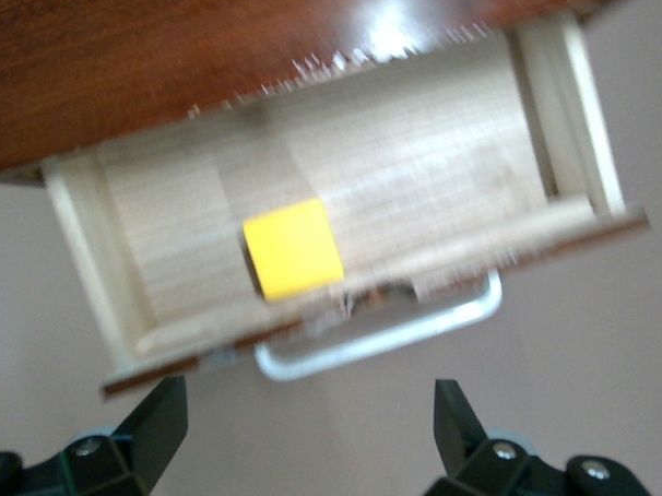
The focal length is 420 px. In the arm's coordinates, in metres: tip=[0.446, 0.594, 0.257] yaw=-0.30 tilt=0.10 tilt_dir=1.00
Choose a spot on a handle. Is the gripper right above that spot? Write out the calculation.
Handle: at (280, 367)
Going straight down, the gripper lands at: (320, 321)
Offset right in the image: about -0.042 m
Offset up in the image: about -0.075 m
Image right, in the arm's axes = (cos(yaw), sin(yaw)) = (cos(-0.30), sin(-0.30)) = (0.955, -0.296)
Image up, in the arm's axes = (-sin(yaw), cos(yaw)) = (0.296, 0.955)
Move = offset right * image right + offset up * image up = -0.042 * (0.955, -0.296) + (-0.075) * (0.296, 0.955) = (-0.062, -0.059) m
Target = tip + move = (0.446, 0.594) + (-0.062, -0.059) = (0.384, 0.535) m
Length of the move = sqrt((-0.062)^2 + (-0.059)^2) = 0.086 m
Lined up (within 0.02 m)? 0.086 >= 0.02, so no
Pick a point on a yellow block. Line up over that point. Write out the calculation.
Yellow block: at (292, 247)
Going straight down, the gripper lands at: (320, 321)
Offset right in the image: about -0.018 m
Offset up in the image: about 0.049 m
Image right, in the arm's axes = (cos(yaw), sin(yaw)) = (cos(-0.30), sin(-0.30)) = (0.955, -0.296)
Image up, in the arm's axes = (-sin(yaw), cos(yaw)) = (0.296, 0.955)
Move = offset right * image right + offset up * image up = -0.018 * (0.955, -0.296) + 0.049 * (0.296, 0.955) = (-0.003, 0.052) m
Target = tip + move = (0.446, 0.594) + (-0.003, 0.052) = (0.443, 0.646) m
Length of the move = sqrt((-0.003)^2 + 0.052^2) = 0.052 m
Already lined up (within 0.02 m)? 0.052 >= 0.02, so no
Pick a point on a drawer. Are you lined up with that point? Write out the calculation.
Drawer: at (457, 163)
Going straight down, the gripper lands at: (320, 321)
Offset right in the image: about 0.111 m
Offset up in the image: about 0.113 m
Image right, in the arm's axes = (cos(yaw), sin(yaw)) = (cos(-0.30), sin(-0.30)) = (0.955, -0.296)
Image up, in the arm's axes = (-sin(yaw), cos(yaw)) = (0.296, 0.955)
Move = offset right * image right + offset up * image up = 0.111 * (0.955, -0.296) + 0.113 * (0.296, 0.955) = (0.139, 0.075) m
Target = tip + move = (0.446, 0.594) + (0.139, 0.075) = (0.585, 0.669) m
Length of the move = sqrt(0.139^2 + 0.075^2) = 0.158 m
Lined up (within 0.02 m)? 0.158 >= 0.02, so no
